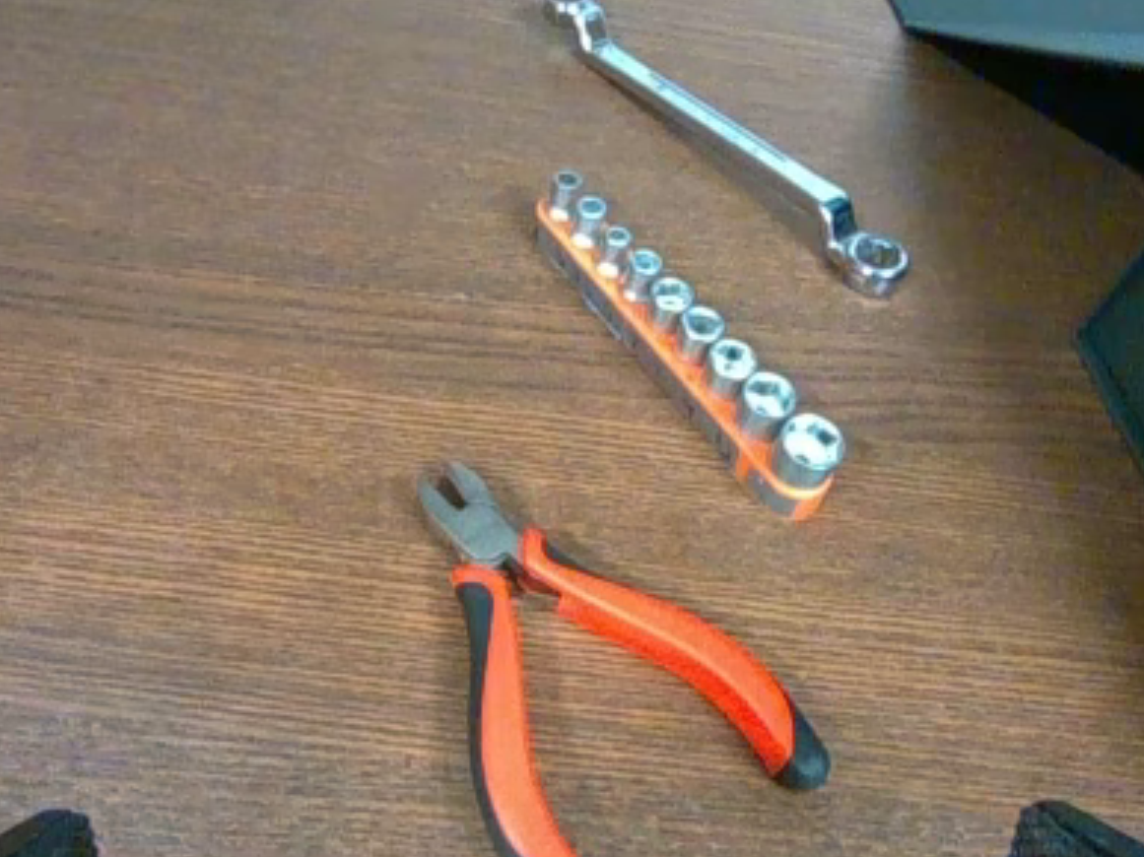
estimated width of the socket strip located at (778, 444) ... 2.3 cm
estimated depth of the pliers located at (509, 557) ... 21.5 cm
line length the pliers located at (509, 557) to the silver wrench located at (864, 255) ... 15.4 cm
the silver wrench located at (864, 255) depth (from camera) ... 28.9 cm
